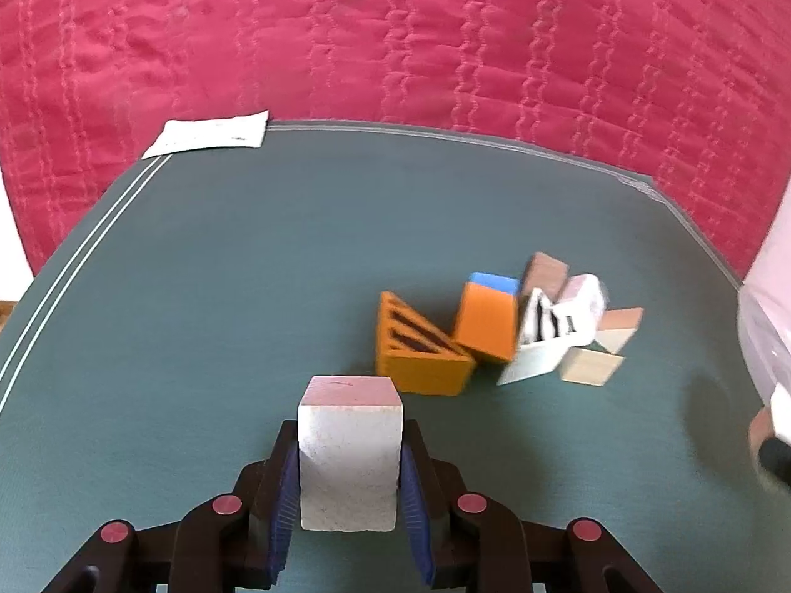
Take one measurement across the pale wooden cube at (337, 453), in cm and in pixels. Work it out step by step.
Real size ≈ 2.9 cm
Opposite edges: (299, 453), (399, 453)
Apparent size = 399 − 299 = 100 px
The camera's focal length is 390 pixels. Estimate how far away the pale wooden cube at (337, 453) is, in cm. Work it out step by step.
Depth = focal length × real size / apparent size = 390 × 2.9 / 100 = 11.3 cm
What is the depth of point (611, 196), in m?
0.398
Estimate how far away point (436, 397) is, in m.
0.189
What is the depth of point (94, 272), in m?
0.241
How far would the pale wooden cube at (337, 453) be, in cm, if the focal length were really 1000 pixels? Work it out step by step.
Depth = focal length × real size / apparent size = 1000 × 2.9 / 100 = 29.0 cm
